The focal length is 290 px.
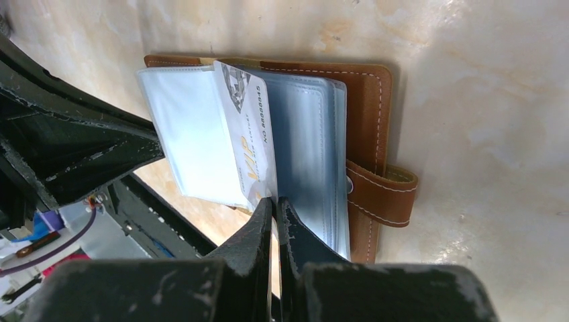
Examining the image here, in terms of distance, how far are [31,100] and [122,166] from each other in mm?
67

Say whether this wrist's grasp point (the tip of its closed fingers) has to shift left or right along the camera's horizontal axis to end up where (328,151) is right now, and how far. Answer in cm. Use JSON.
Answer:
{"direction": "right", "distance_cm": 2.1}

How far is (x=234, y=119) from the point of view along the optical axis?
14.8 cm

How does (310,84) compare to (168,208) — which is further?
(168,208)

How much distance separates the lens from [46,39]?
0.941ft

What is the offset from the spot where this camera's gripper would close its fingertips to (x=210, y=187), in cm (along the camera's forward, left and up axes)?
(4.9, 4.7, 0.4)

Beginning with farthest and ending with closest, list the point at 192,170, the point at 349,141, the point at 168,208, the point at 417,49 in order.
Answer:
the point at 168,208 → the point at 192,170 → the point at 349,141 → the point at 417,49

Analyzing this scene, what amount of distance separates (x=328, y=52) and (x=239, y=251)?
3.24 inches

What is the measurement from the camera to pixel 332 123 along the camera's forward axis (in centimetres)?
11.1

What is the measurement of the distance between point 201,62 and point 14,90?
85 mm

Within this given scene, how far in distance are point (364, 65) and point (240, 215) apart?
147mm

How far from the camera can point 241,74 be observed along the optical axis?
12.4 centimetres

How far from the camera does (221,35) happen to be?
0.145 m

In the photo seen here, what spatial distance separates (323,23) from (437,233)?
0.322 feet

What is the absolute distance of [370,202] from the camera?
12.2 centimetres

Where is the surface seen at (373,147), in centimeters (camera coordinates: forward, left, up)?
(11.6, -3.5, 0.6)

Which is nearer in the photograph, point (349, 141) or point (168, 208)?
point (349, 141)

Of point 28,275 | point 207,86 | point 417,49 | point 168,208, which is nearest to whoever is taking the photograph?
point 417,49

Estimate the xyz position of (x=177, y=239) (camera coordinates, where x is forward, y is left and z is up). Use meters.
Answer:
(0.322, 0.120, -0.086)

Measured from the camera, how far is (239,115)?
0.461 ft

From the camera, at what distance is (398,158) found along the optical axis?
11.8 centimetres

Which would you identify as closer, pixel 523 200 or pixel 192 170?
pixel 523 200

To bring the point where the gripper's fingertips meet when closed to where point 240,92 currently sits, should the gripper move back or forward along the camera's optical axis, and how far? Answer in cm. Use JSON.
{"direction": "back", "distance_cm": 1.8}

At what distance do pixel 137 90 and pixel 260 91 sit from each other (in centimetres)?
15.3

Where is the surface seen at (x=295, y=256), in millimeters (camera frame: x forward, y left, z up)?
(76, -3, -25)

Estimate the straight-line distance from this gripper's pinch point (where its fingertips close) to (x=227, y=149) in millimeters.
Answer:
48

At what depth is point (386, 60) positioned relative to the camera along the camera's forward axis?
4.05 inches
